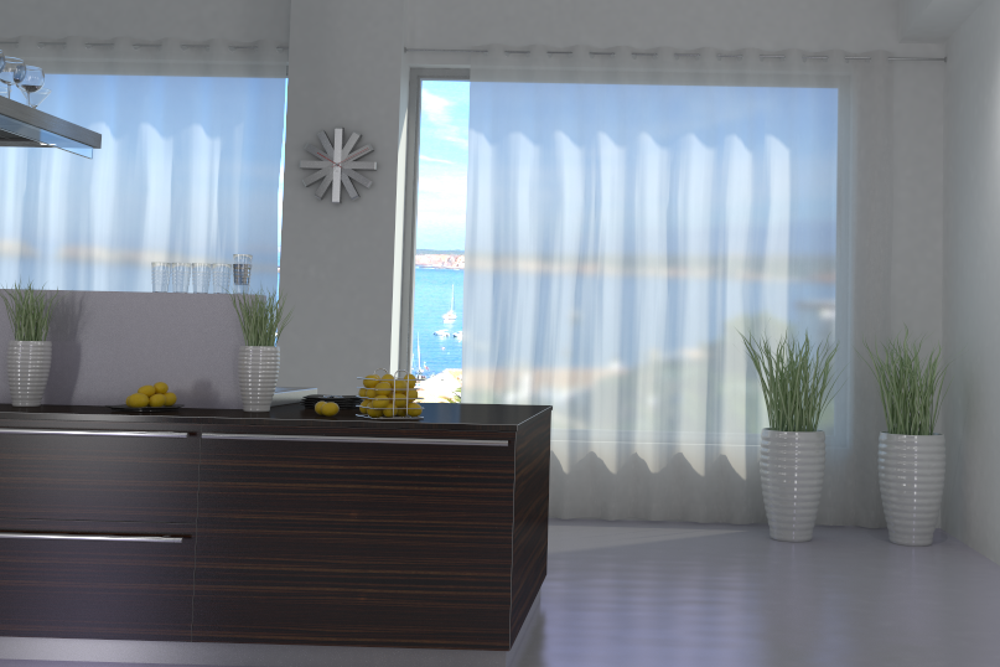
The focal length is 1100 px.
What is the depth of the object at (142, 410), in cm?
405.7
